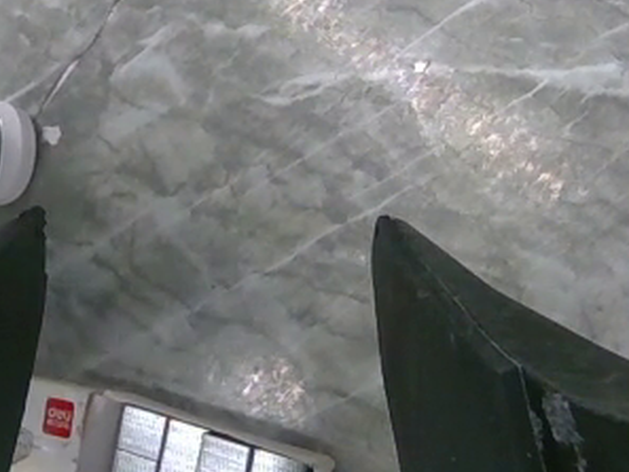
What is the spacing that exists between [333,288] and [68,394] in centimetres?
6.7

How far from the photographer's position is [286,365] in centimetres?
19.7

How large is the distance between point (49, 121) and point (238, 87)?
6.0 centimetres

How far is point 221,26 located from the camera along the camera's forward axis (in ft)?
0.70

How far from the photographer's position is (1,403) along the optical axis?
0.12 m

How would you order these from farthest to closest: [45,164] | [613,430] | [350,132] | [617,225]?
[45,164], [350,132], [617,225], [613,430]

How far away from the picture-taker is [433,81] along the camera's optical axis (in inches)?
7.58

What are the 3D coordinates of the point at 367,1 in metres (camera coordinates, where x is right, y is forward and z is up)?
(0.013, 0.200, 0.057)

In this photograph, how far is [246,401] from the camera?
0.20 metres

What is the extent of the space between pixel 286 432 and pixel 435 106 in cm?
8.1

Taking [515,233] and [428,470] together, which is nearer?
[428,470]

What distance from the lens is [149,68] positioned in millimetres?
220

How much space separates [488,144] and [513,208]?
0.01m

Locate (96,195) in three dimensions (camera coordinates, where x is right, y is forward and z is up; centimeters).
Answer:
(-5.9, 22.2, 1.1)

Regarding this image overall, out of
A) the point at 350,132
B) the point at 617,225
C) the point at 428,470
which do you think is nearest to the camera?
the point at 428,470

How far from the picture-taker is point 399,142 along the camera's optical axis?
194mm

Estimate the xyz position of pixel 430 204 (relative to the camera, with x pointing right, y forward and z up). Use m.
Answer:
(0.025, 0.190, 0.007)

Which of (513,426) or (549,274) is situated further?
(549,274)

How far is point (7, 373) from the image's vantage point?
0.408 feet

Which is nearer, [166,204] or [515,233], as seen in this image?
[515,233]

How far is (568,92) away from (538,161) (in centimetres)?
1.6

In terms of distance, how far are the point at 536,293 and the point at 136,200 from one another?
10.2 cm

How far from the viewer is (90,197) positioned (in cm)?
22.2
